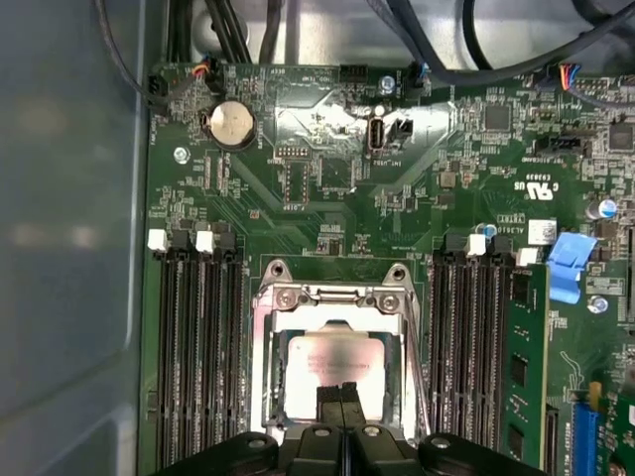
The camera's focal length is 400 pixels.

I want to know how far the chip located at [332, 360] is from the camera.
Approximately 17.3 centimetres.
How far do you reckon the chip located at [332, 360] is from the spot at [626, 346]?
~13.6 centimetres
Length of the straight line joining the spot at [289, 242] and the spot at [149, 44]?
That's roughly 11.4 centimetres.
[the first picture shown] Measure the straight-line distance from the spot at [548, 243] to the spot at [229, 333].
Best guess: 15.2 centimetres.
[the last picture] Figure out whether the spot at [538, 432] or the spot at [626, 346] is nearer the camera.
The spot at [538, 432] is in front.
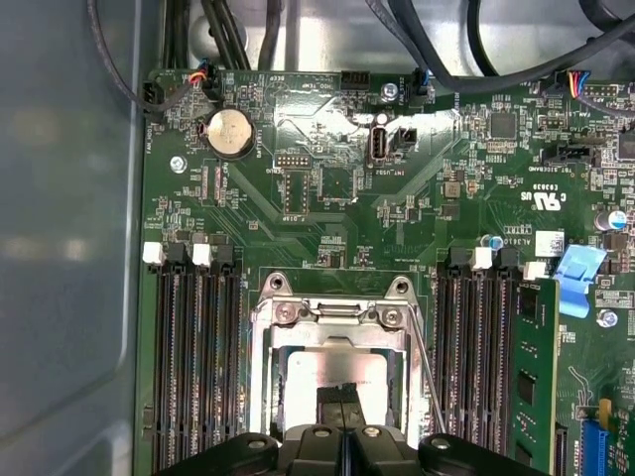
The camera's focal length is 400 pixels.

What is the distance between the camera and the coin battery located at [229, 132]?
Approximately 17.2 centimetres.
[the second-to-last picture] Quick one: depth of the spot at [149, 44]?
It's about 18.2 centimetres away.
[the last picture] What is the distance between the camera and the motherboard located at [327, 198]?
It's 17.7 centimetres away.
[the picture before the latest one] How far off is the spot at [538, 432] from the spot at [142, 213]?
~18.9 centimetres
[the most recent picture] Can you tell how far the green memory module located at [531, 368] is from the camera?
Around 15.6 centimetres.
